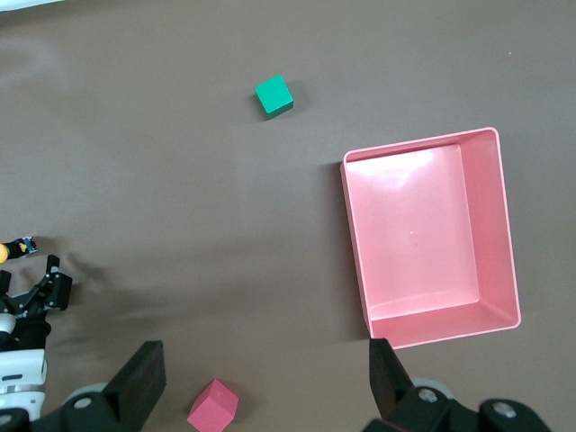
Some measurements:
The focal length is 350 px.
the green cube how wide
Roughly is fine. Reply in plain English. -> The width of the green cube is 0.05 m.
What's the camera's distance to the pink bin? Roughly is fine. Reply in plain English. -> The camera is separated from the pink bin by 0.63 m.
